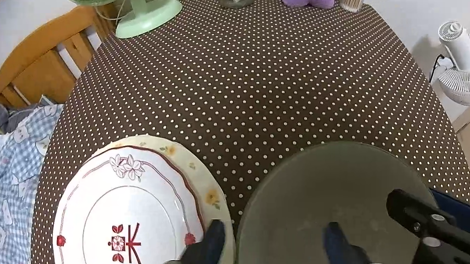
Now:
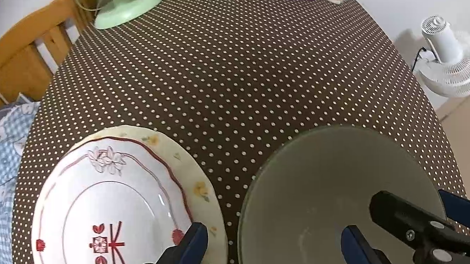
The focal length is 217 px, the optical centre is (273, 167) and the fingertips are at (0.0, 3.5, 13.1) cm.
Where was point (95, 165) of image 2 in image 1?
[116, 171]
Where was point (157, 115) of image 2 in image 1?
[176, 125]
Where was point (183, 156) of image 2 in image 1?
[197, 166]
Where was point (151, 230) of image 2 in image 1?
[166, 232]
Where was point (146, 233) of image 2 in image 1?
[162, 235]
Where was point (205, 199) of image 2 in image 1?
[216, 207]
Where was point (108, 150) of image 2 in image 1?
[129, 158]
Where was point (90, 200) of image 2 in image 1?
[110, 202]
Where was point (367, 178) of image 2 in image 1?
[368, 188]
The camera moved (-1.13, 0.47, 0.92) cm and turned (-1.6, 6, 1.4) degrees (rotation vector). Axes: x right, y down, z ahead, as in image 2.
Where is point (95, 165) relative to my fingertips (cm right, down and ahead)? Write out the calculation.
Match in image 1: (116, 171)
Lens distortion: too large to triangulate
Depth ≈ 14.0 cm
Right of the camera ≈ -15.3 cm
Down from the camera ≈ -0.2 cm
From the fingertips = (right, down, depth) - fingertips = (-15.3, -0.2, 14.0) - (0.0, 3.5, 13.1) = (-15.3, -3.7, 0.9) cm
If I closed now, would that point be between the fingertips? no
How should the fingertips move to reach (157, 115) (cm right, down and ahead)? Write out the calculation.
Match in image 1: (176, 125)
Lens distortion: too large to triangulate
Depth ≈ 21.2 cm
Right of the camera ≈ -12.9 cm
Down from the camera ≈ -5.9 cm
From the fingertips = (right, down, depth) - fingertips = (-12.9, -5.9, 21.2) - (0.0, 3.5, 13.1) = (-12.9, -9.4, 8.1) cm
If I closed now, would that point be between the fingertips? no
